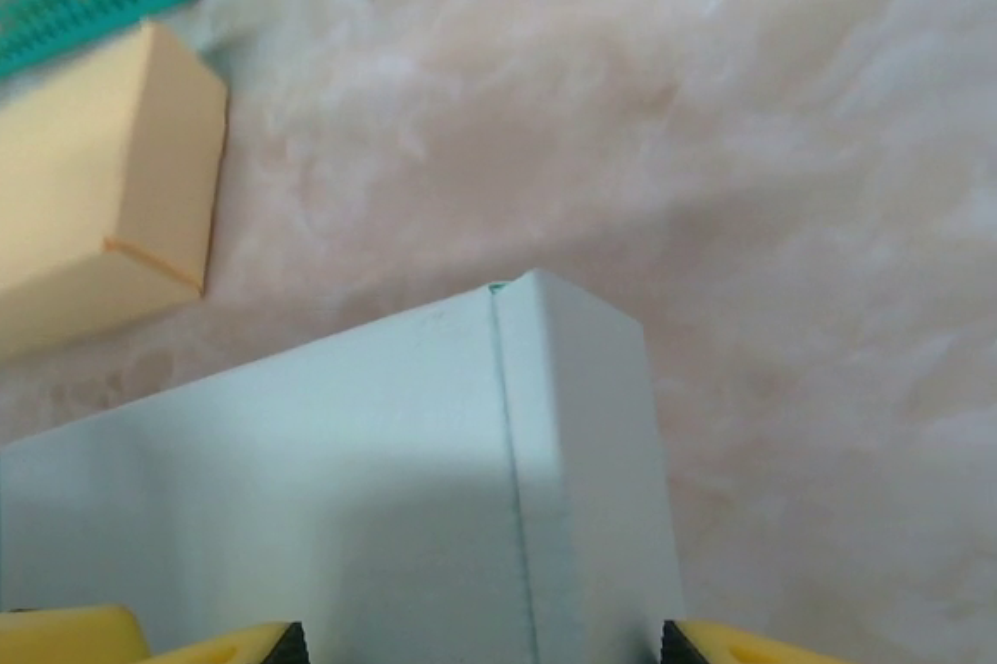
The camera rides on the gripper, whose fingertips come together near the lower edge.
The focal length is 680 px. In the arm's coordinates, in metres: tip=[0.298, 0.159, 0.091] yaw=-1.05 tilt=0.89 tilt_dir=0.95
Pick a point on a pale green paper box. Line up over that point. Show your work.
Pale green paper box: pixel (357, 478)
Going straight down, the gripper lands at: (482, 656)
Error right in the picture ≈ -0.013 m
Error up in the picture ≈ 0.024 m
Picture right, in the arm's axes = (cos(yaw), sin(yaw)) = (cos(-1.05), sin(-1.05)) = (0.498, -0.867)
Picture up, in the arm's axes = (-sin(yaw), cos(yaw)) = (0.867, 0.498)
Move = error right × picture right + error up × picture up = -0.013 × (0.498, -0.867) + 0.024 × (0.867, 0.498) = (0.014, 0.023) m
New position = tip + move = (0.298, 0.159) + (0.014, 0.023) = (0.312, 0.182) m
Length of the move = √(0.014² + 0.023²) = 0.027 m
Lined up before the move (within 0.02 m)? 0.027 ≥ 0.02, so no
